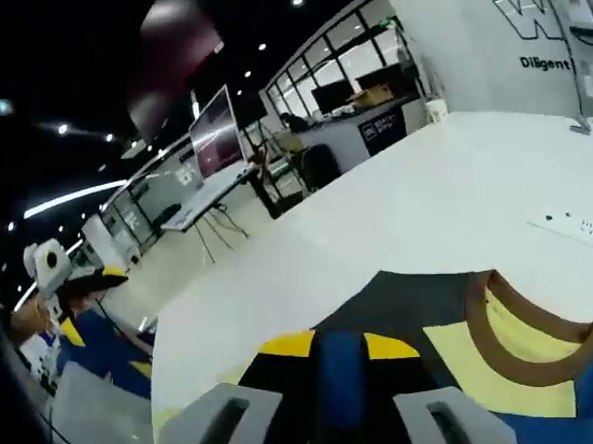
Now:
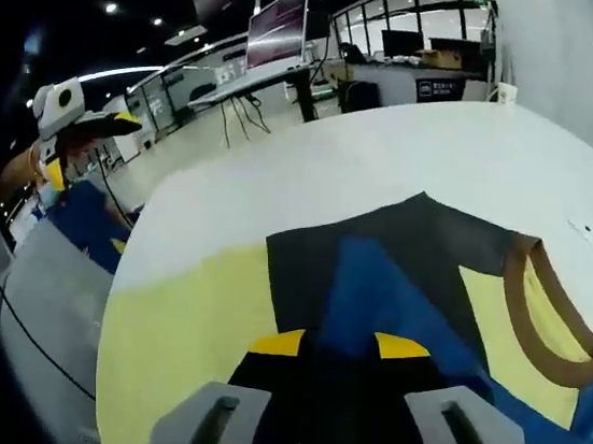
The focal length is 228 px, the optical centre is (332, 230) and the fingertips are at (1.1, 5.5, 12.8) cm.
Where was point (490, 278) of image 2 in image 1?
[453, 327]
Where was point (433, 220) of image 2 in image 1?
[396, 294]
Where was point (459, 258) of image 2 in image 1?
[423, 320]
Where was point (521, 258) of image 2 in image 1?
[480, 294]
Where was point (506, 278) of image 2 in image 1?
[469, 320]
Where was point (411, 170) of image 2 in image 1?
[369, 242]
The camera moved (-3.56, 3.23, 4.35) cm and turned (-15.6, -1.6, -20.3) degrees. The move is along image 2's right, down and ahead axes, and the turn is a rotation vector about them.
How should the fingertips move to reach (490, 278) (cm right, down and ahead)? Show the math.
In image 1: (453, 327)
Lens distortion: too large to triangulate
Depth: about 13.8 cm
Right of the camera: about 11.8 cm
Down from the camera: about 3.6 cm
Offset = (right, down, depth) - fingertips = (11.8, 3.6, 13.8) - (1.1, 5.5, 12.8) = (10.7, -1.9, 1.0) cm
If I closed now, would that point be between the fingertips? no
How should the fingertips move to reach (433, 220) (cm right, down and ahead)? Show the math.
In image 1: (396, 294)
Lens distortion: too large to triangulate
Depth: about 18.7 cm
Right of the camera: about 8.8 cm
Down from the camera: about -0.9 cm
Offset = (right, down, depth) - fingertips = (8.8, -0.9, 18.7) - (1.1, 5.5, 12.8) = (7.7, -6.4, 5.9) cm
If I closed now, would that point be between the fingertips? no
